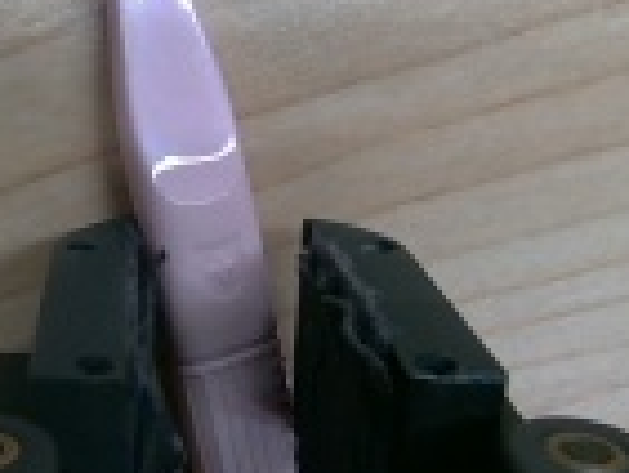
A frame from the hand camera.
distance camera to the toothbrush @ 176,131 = 96mm.
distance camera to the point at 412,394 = 75mm.
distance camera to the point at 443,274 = 117mm.
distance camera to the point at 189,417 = 94mm.
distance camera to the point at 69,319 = 75mm.
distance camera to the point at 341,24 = 108mm.
